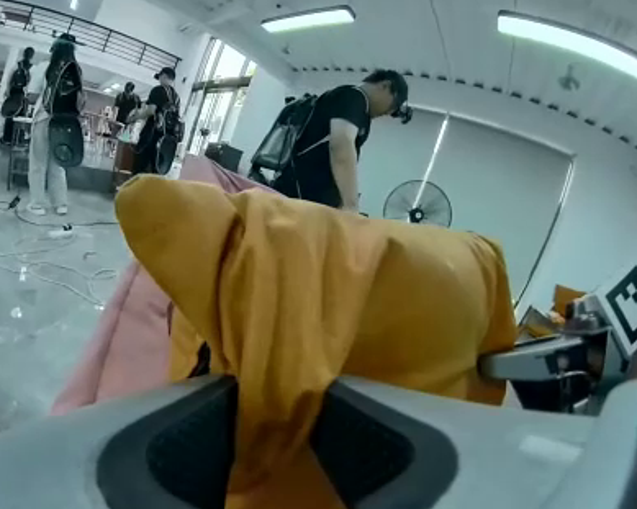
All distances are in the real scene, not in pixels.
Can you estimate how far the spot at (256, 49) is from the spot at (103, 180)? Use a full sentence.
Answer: The actual distance between the spot at (103, 180) and the spot at (256, 49) is close to 3.19 m.
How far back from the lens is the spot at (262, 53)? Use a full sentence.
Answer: The spot at (262, 53) has a depth from the camera of 3.43 m.
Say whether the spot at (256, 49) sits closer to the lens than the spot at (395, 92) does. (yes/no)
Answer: no
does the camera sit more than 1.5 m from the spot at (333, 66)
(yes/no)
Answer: yes
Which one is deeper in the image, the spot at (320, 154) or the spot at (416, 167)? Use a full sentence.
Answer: Of the pair the spot at (416, 167) and the spot at (320, 154), the one farther out is the spot at (416, 167).
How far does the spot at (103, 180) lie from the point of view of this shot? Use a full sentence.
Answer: The spot at (103, 180) has a depth from the camera of 2.45 m.
